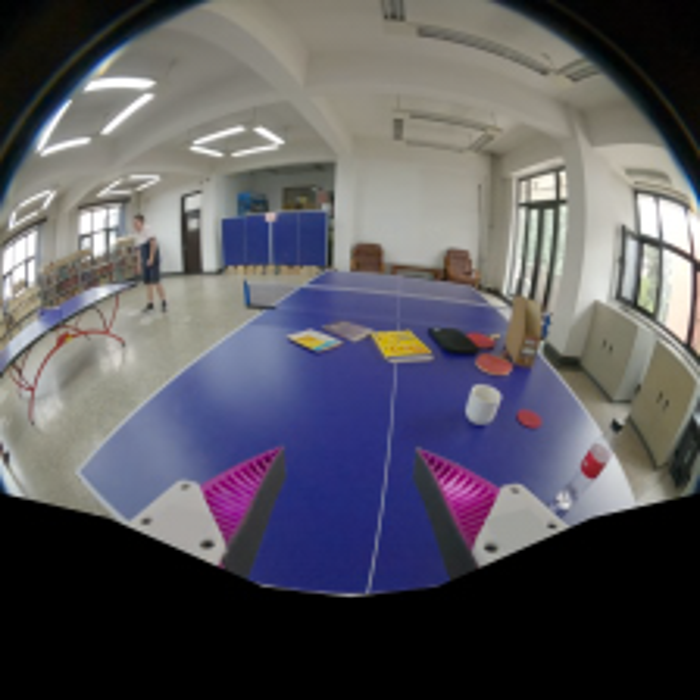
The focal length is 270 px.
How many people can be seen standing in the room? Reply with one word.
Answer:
One
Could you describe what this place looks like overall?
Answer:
It is a bright indoor room with white walls, large windows and ceiling lights, seen through a wide fisheye lens. A blue ping-pong table fills the foreground with various items lying on it, and another table stands off to the left. Two pink-ribbed gripper fingers reach in from the bottom of the view.
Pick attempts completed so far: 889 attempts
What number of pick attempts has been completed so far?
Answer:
889 attempts
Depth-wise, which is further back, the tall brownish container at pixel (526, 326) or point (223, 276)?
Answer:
Farther: point (223, 276)
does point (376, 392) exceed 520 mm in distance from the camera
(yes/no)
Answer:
yes
